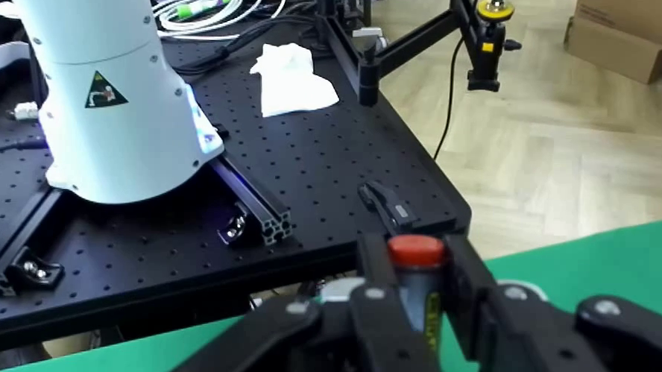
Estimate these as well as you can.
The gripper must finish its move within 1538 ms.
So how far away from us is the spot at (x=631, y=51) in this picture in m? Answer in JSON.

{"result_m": 2.35}

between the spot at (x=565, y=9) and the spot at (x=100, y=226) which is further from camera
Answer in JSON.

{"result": "spot at (x=565, y=9)"}

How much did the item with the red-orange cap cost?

The photo can't tell us what that item cost.

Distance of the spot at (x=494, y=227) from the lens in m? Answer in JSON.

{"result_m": 1.67}

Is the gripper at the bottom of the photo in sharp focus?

No, the gripper looks blurry.

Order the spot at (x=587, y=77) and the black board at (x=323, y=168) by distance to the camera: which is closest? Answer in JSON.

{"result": "black board at (x=323, y=168)"}

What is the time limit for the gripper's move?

1538 ms

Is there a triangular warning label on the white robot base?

Yes, there is a triangular warning label on it.

